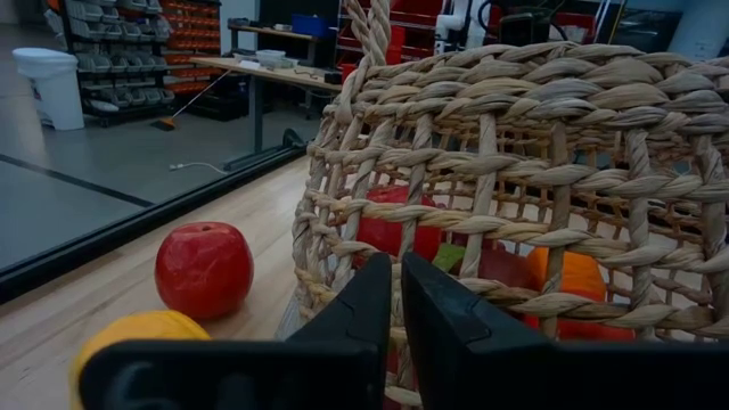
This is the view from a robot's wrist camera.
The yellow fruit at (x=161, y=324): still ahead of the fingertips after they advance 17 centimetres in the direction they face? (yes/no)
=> no
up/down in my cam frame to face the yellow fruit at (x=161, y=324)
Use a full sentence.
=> In this camera frame, the fingers aim at the yellow fruit at (x=161, y=324) once they move down.
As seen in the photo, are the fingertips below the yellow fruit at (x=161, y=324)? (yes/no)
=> No.
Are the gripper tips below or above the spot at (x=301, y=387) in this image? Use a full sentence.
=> The gripper tips appear above the spot at (x=301, y=387) in the image.
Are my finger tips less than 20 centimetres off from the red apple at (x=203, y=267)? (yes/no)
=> no
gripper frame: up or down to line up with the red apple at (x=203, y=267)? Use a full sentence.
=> In the gripper's frame, pointing straight at the red apple at (x=203, y=267) requires the gripper to move down.
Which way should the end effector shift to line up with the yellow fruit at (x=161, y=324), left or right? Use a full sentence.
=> Horizontally, the yellow fruit at (x=161, y=324) is offset from the gripper to the left.
